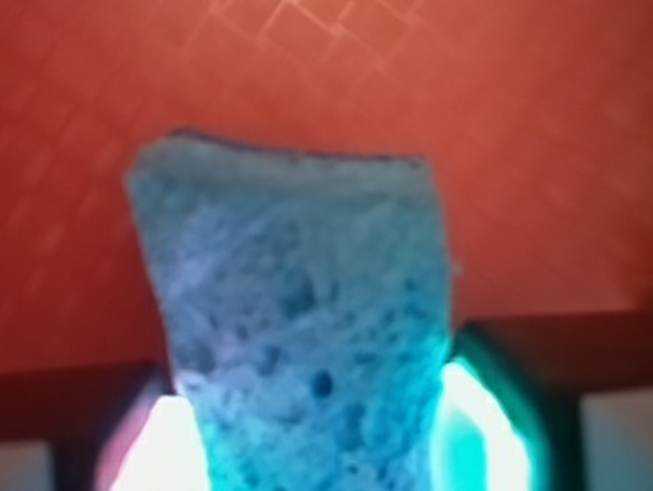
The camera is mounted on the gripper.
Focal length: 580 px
I'd like the distance from the camera to the point at (367, 394). In inches, please.

3.0

How far away does the point at (210, 55) sit from the point where this was shot? In inches, please.

3.4

please estimate depth for the point at (447, 163)
In inches, please.

3.6

Could you estimate how far the point at (203, 336) is from the camera? In inches, please.

3.0

